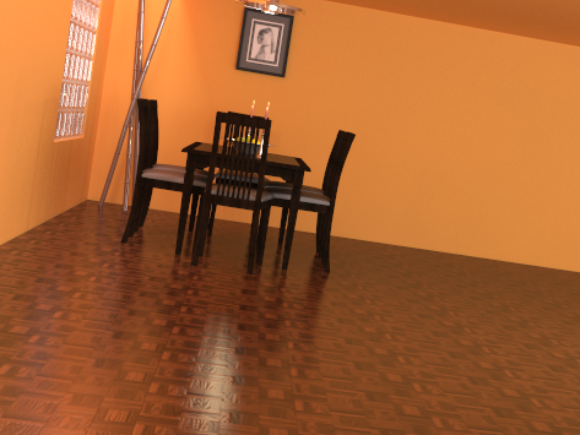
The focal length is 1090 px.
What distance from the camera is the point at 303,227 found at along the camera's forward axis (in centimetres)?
819

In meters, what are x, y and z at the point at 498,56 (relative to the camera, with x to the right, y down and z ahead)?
(1.57, -1.22, 8.11)

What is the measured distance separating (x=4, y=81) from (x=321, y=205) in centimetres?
192

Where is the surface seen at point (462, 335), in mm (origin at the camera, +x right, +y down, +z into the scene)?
(768, 524, 4782)

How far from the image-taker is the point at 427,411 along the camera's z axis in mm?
3358

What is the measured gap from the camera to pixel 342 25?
8.06 m

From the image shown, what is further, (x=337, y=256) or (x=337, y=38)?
(x=337, y=38)

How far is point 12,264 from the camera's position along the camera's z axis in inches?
195

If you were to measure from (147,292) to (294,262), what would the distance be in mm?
1755

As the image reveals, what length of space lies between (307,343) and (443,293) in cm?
204

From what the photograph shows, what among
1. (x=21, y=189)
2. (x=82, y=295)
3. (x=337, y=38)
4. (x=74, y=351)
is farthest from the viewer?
(x=337, y=38)

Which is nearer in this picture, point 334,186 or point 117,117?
point 334,186

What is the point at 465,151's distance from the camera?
322 inches

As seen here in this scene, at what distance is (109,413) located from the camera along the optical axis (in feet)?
9.49

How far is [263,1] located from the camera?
21.5 feet

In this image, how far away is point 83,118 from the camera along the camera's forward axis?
747 cm

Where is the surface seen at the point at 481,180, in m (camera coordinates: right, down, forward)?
(1.46, -0.28, 8.20)

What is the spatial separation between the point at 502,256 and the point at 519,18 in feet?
6.57

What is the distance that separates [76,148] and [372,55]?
2273 mm

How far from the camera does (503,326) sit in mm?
5177

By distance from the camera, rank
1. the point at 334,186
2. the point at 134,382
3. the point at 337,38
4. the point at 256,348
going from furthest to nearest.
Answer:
the point at 337,38 > the point at 334,186 > the point at 256,348 > the point at 134,382

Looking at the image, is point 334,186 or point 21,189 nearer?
point 21,189

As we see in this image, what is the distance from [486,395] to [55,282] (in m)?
1.93
